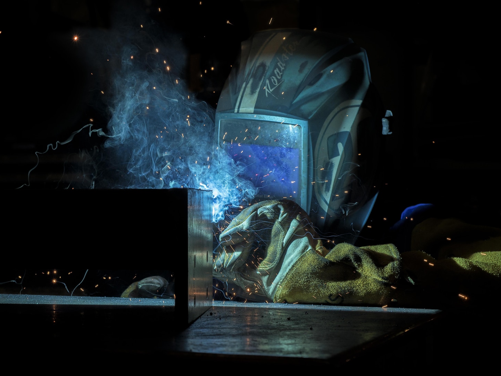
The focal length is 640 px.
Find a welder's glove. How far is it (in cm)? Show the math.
Location: (300, 261)
Edges: (220, 241), (394, 281)
Size in pixels = sqrt((394 - 220)**2 + (281 - 241)**2) = 179 px
Physical size ~ 22.9 cm
Distance = focal length * physical size / size in pixels = 640 * 22.9 / 179 = 81.9 cm
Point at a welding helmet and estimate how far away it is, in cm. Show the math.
Location: (306, 127)
Edges: (265, 31), (354, 241)
Size in pixels = sqrt((354 - 265)**2 + (241 - 31)**2) = 228 px
Physical size ~ 35.0 cm
Distance = focal length * physical size / size in pixels = 640 * 35.0 / 228 = 98.2 cm
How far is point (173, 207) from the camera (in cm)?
56.8
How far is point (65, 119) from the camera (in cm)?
116.4
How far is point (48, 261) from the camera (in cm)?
57.9
